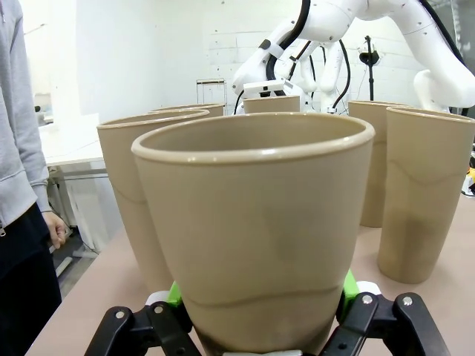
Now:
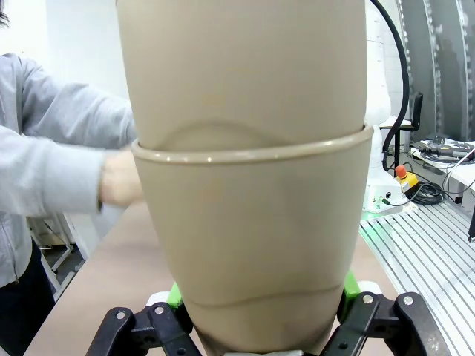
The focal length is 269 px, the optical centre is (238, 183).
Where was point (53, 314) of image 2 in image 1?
[65, 309]
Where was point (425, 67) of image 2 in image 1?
hidden
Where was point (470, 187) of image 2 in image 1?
out of view
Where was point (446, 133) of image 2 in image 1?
hidden
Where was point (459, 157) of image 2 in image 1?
out of view
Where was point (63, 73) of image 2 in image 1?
[88, 37]
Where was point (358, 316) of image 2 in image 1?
on the gripper
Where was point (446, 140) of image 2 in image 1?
out of view
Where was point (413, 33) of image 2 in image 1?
hidden
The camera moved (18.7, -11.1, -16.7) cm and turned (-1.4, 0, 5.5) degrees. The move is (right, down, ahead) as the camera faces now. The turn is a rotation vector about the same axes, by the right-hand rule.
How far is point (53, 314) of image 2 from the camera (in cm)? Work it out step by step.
In image 1: (65, 309)
Lens distortion: too large to triangulate
Estimated depth ≈ 36.9 cm
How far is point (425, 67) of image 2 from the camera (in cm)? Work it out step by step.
In image 1: hidden, so can't triangulate
Estimated depth ≈ 299.7 cm
